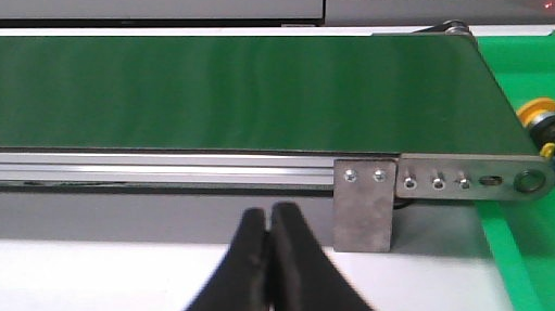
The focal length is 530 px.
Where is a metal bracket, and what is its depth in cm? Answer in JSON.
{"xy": [366, 203], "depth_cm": 30.2}
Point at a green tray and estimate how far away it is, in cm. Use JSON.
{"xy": [552, 288], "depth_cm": 29.2}
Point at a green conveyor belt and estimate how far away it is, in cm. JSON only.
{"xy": [205, 93], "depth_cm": 34.9}
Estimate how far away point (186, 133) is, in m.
0.311
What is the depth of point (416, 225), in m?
0.339
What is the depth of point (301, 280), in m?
0.082
